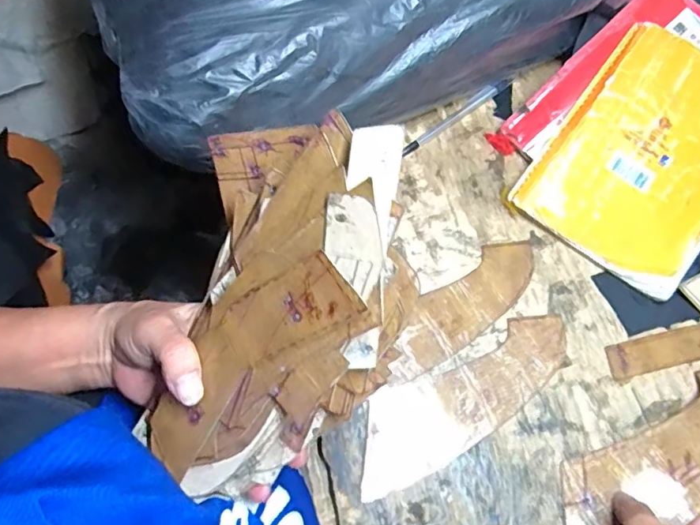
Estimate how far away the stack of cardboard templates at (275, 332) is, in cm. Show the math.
Edge pixels: (339, 115), (238, 500)
True size ~ 22.4 cm
Size in pixels = sqrt((339 - 238)**2 + (500 - 115)**2) = 398 px
Focal length ~ 530 px
Distance from the camera = focal length * true size / size in pixels = 530 * 22.4 / 398 = 29.8 cm
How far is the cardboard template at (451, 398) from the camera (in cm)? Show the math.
Edge pixels: (364, 453), (565, 349)
True size ~ 17.0 cm
Size in pixels = sqrt((565 - 364)**2 + (453 - 349)**2) = 226 px
Distance from the camera = focal length * true size / size in pixels = 530 * 17.0 / 226 = 39.9 cm
